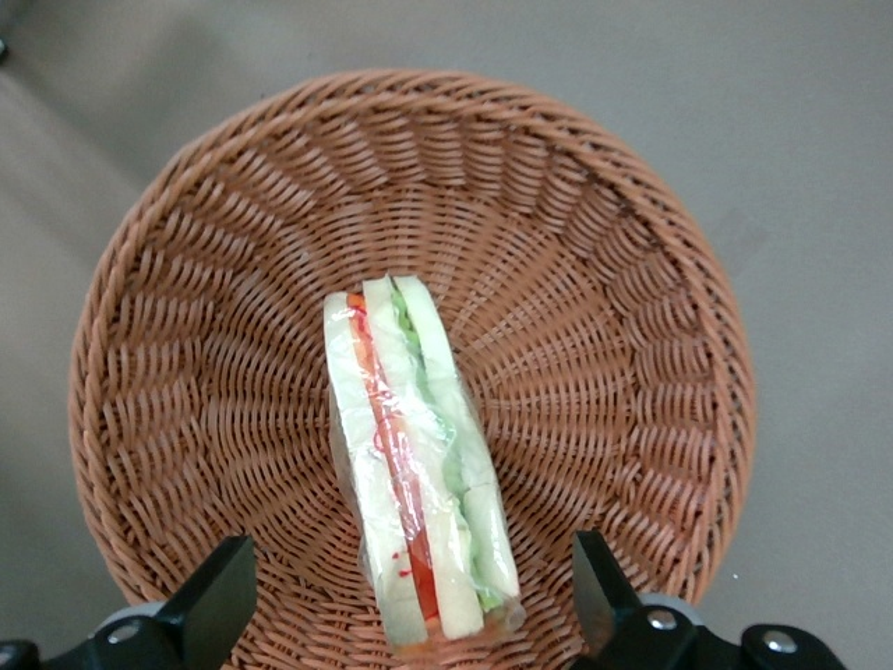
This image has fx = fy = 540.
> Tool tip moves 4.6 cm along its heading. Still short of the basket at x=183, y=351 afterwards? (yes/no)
yes
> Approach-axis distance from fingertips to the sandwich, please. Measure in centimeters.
2.6 cm
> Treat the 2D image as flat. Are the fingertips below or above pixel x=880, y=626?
above
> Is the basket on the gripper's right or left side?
left
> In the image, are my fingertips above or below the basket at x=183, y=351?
below
